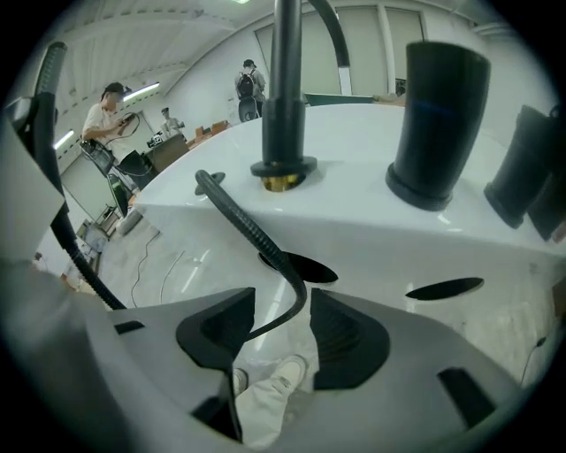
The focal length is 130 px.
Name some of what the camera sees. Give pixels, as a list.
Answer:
- hose (257, 234)

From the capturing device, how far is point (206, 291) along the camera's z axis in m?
0.70

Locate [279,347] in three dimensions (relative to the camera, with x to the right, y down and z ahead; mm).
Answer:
(-9, 535, 461)

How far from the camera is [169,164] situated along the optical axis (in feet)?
3.62

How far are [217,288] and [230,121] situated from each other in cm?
413.6

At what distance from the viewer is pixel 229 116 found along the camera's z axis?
290.7 centimetres

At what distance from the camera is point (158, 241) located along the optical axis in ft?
3.86

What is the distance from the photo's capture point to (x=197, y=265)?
0.82 m

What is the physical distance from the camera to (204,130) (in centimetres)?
373.3

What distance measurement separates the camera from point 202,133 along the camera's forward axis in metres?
3.81

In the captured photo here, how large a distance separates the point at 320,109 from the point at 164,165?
4.979 feet

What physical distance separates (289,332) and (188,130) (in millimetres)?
6344

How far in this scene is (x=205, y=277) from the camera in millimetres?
758

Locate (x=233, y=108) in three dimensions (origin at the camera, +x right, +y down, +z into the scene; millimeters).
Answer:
(-1264, -3067, 2733)
